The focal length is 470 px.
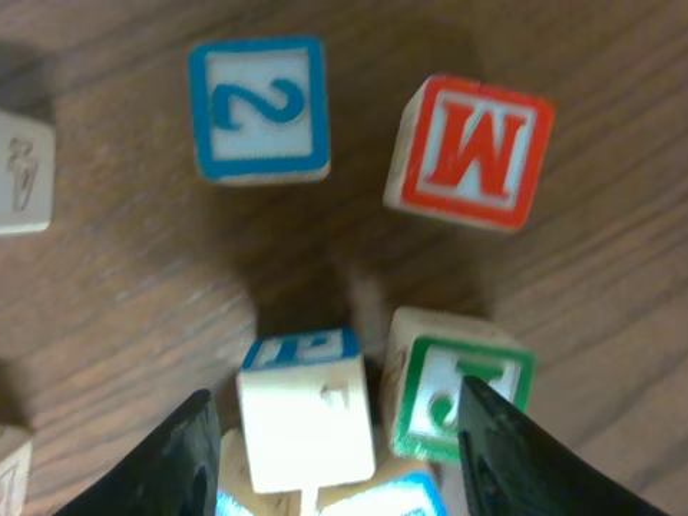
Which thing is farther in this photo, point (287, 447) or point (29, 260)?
point (29, 260)

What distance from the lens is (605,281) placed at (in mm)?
142

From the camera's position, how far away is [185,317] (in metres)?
0.138

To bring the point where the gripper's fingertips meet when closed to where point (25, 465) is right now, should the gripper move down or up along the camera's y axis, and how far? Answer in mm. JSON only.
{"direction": "down", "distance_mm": 29}

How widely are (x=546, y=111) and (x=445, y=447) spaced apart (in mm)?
82

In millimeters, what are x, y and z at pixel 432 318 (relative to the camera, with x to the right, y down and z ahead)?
(24, 17, 131)

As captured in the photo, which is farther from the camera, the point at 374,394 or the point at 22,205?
the point at 374,394

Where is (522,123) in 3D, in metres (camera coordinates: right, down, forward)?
(0.040, -0.030, 0.105)

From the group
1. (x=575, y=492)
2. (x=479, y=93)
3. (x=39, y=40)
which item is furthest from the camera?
(x=39, y=40)

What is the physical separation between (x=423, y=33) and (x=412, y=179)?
0.054 metres

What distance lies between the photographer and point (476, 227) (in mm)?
139

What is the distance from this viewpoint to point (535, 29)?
134mm

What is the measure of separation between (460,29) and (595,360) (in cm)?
10.6

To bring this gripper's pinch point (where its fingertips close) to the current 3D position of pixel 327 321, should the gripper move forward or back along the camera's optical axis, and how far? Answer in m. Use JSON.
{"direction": "forward", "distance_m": 0.045}

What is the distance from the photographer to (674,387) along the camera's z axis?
0.479 ft

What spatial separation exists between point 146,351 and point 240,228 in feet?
0.155

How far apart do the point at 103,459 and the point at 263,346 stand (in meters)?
0.066

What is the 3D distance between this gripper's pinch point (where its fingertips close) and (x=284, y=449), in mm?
20

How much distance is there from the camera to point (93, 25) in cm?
12.9

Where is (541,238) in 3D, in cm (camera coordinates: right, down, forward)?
(5.8, -0.6, 14.0)

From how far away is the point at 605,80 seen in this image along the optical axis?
136 mm

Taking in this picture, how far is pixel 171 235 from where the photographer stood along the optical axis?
13.5cm

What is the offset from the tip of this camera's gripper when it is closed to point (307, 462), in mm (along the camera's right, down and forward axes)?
(-5, 14, 15)

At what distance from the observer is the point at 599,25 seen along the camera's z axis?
13.5cm

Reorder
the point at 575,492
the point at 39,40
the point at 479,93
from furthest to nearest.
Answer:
1. the point at 39,40
2. the point at 479,93
3. the point at 575,492

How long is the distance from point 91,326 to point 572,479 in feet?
0.430

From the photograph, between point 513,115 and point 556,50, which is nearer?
point 513,115
